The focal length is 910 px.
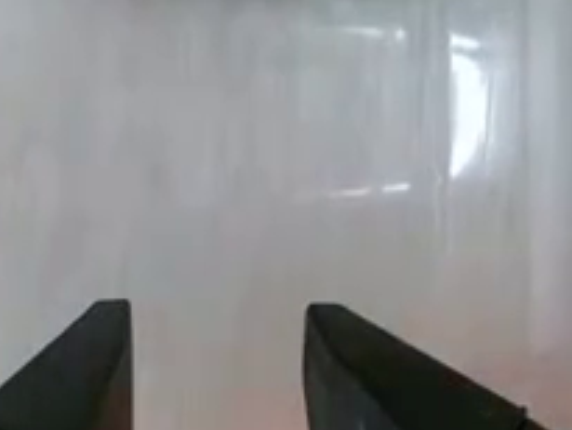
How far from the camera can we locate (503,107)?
0.773ft

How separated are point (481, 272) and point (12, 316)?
4.71 inches

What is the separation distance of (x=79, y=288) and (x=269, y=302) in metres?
0.049

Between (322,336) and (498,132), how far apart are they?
149mm

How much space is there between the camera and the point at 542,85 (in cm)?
23.6

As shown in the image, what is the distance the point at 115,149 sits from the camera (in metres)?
0.228

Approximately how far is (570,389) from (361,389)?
6.61 inches

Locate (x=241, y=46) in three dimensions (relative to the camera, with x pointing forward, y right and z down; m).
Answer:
(0.229, -0.012, -0.043)

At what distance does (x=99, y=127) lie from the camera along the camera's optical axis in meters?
0.227

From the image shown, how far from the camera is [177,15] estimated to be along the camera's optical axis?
228 millimetres

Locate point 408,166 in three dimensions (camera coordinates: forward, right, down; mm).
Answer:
(234, 29, -12)

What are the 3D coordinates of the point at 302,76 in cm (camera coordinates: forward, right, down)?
(23.1, 0.3, -3.5)

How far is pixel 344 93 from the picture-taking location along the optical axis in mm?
232

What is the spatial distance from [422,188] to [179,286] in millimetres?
66

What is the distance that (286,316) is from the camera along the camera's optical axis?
0.767ft

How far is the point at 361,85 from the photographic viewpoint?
23.2cm

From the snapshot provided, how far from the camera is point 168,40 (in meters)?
0.228

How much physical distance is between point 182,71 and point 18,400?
0.162 m
